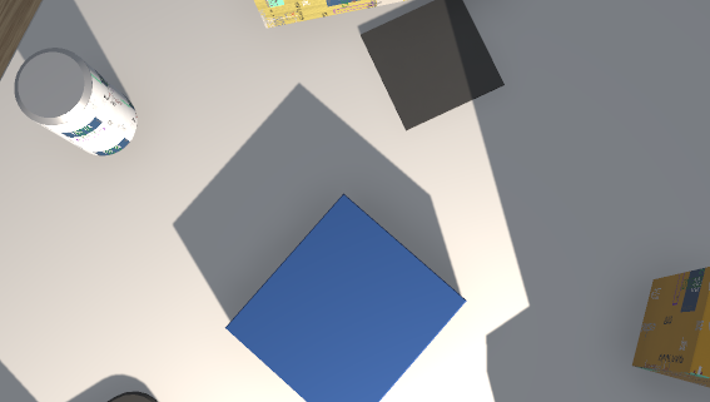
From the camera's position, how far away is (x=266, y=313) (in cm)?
79.2

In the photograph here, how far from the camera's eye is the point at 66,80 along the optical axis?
2.386 ft

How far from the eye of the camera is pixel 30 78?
72.8cm

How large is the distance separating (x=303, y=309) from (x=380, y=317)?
2.18 inches

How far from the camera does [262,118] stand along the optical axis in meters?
0.855

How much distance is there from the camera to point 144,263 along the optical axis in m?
0.845

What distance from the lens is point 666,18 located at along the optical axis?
851 mm

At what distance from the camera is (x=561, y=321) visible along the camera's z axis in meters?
0.826

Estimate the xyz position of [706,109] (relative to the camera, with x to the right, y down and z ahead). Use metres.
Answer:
(0.270, -0.070, 0.841)

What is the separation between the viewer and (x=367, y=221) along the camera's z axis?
31.37 inches

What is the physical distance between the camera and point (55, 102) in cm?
72.6

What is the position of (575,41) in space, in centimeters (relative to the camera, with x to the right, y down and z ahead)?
(17.1, -12.4, 85.2)

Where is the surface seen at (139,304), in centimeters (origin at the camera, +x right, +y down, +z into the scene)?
(-16.6, 8.0, 84.1)
